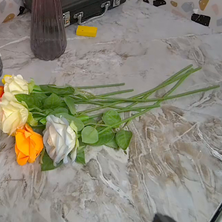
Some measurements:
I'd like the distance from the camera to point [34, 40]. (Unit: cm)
56.0
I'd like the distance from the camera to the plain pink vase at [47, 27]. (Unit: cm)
53.7
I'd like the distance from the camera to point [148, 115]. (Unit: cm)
54.9
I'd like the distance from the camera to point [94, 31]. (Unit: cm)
68.8
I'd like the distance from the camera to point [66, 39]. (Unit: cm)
67.4
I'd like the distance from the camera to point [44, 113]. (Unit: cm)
45.2
